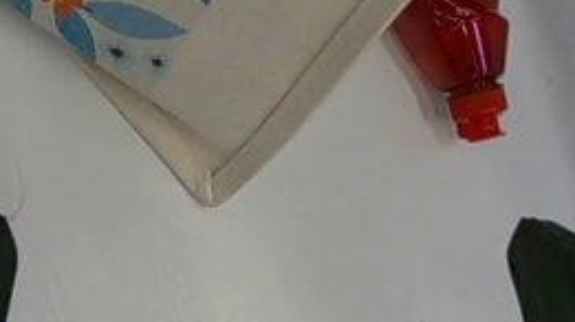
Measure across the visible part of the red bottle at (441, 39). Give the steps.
True span ≈ 5.7 cm
Opposite edges: (399, 45), (506, 31)
Span in pixels = √((506 - 399)² + (45 - 31)²) = 108 px
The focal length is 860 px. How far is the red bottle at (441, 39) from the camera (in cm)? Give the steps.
Distance = focal length · true span / span in pixels = 860 · 5.7 / 108 = 45.4 cm
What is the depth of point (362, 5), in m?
0.30
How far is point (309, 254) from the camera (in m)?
0.40
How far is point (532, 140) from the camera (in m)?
0.52
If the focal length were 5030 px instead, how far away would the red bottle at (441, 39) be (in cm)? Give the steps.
Distance = focal length · true span / span in pixels = 5030 · 5.7 / 108 = 265.5 cm
